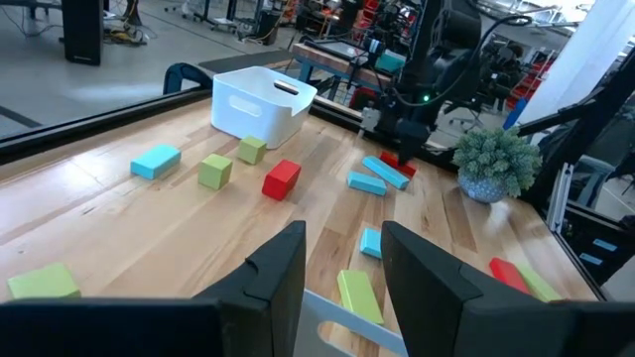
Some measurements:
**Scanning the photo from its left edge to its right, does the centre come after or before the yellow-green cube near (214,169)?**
after

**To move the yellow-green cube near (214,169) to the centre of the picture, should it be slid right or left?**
right

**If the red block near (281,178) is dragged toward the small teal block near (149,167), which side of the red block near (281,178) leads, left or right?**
left

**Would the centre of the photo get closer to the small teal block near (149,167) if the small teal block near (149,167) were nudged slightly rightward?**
yes

